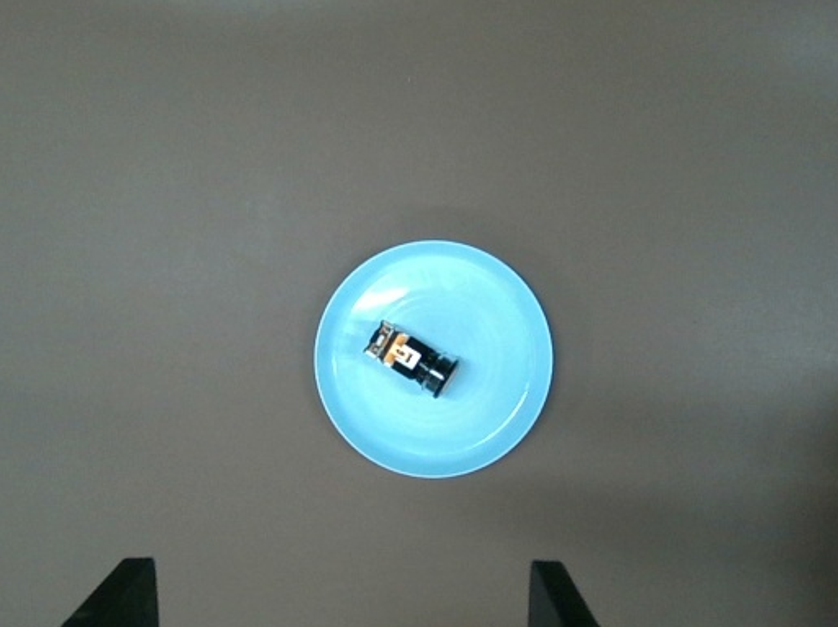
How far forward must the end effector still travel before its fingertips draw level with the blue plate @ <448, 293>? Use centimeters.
Approx. 35 cm.

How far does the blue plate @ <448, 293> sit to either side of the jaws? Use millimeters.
My estimate is 62 mm right.

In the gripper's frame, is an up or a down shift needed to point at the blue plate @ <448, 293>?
You'd move up.

